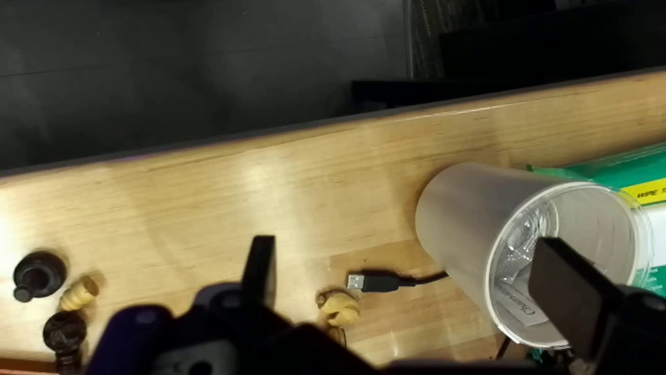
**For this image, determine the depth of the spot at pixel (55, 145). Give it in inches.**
Somewhere near 45.3 in.

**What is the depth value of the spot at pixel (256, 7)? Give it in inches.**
Estimated at 47.7 in.

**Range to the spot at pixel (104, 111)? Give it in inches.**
45.9 in, roughly.

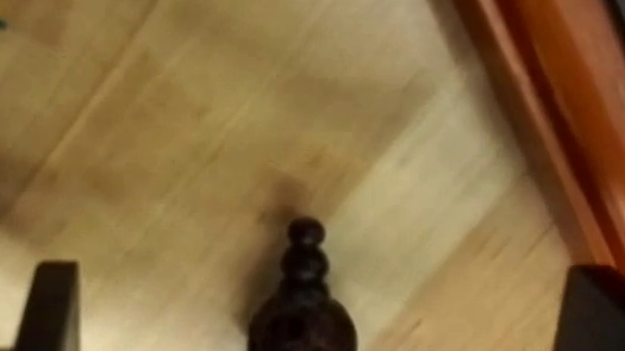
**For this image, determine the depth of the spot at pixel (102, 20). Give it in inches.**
Somewhere near 6.3 in.

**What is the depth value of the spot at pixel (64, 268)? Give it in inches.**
Estimated at 5.6 in.

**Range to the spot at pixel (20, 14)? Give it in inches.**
6.2 in, roughly.

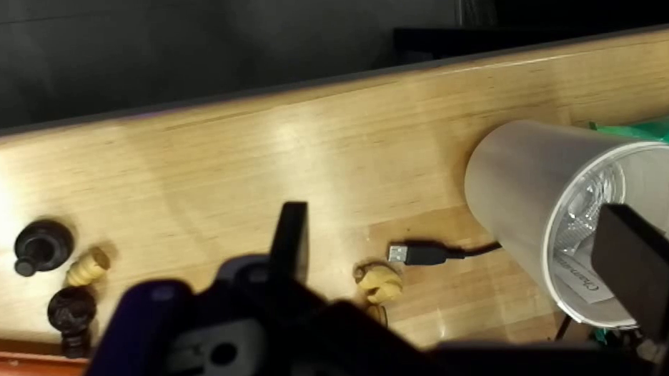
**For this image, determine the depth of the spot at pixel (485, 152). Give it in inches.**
Somewhere near 13.3 in.

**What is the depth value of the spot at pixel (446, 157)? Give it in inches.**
Estimated at 14.0 in.

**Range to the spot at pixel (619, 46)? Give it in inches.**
14.1 in, roughly.

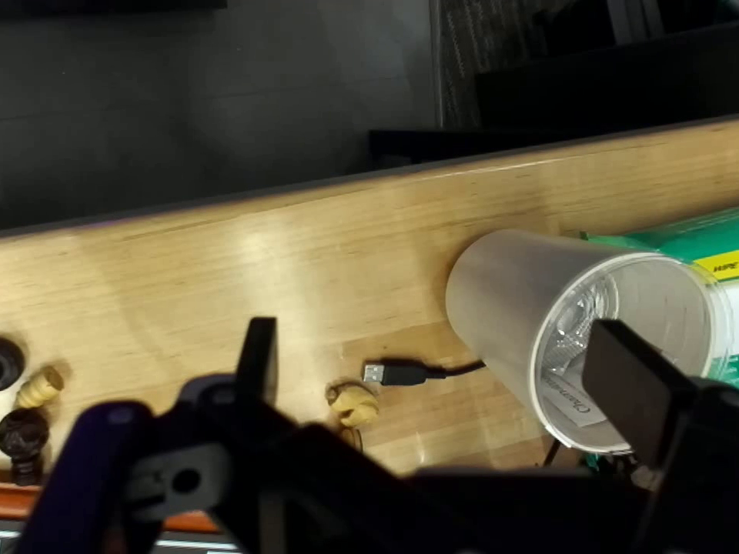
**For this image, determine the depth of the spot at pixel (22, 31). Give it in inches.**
Somewhere near 41.7 in.

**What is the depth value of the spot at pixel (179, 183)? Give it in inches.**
Estimated at 47.3 in.

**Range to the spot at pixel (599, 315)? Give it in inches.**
13.1 in, roughly.

